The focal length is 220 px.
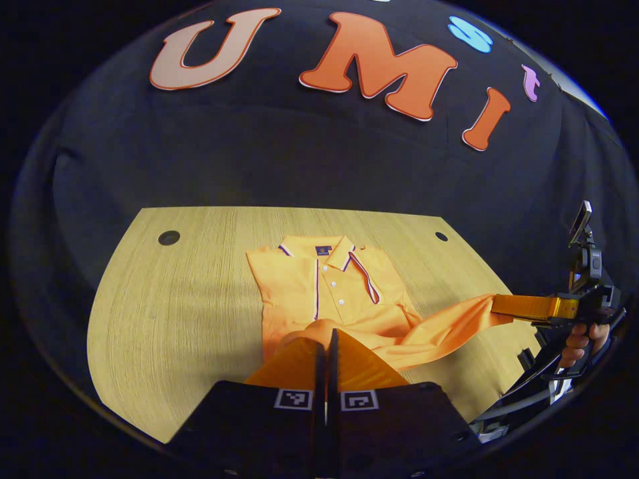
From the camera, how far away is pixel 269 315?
0.340 meters

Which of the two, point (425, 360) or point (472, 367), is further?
point (472, 367)

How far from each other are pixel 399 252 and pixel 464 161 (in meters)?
0.446

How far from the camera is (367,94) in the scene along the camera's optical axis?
1.240ft

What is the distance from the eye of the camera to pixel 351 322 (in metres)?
0.351

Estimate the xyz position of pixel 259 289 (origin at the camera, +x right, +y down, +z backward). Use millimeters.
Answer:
(-116, 107, -387)

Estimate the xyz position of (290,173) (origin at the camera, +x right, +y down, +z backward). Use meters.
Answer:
(-0.076, -0.193, -0.526)

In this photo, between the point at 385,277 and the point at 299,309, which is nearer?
the point at 299,309

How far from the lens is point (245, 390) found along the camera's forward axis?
0.205ft

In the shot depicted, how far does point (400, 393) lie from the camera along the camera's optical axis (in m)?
0.059

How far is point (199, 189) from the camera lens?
18.89 inches

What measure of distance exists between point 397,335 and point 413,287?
0.545 feet

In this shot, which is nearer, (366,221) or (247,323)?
(247,323)

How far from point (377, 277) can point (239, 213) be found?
41.8 cm

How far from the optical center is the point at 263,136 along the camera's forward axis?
1.387 ft

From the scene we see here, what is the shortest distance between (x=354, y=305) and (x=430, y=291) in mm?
224

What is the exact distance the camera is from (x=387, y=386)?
7.2cm

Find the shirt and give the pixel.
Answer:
[327, 286]
